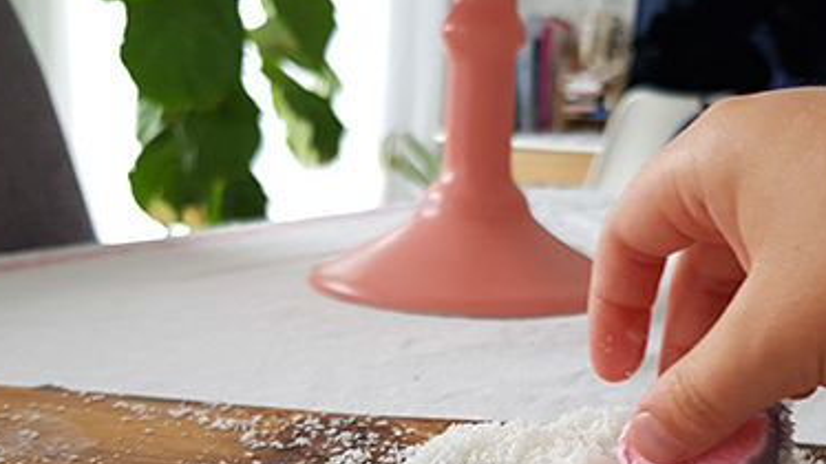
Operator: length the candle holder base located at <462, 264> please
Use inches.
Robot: 4.1 in or so.
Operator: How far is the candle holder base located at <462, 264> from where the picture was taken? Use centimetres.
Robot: Estimated at 59.8 cm.
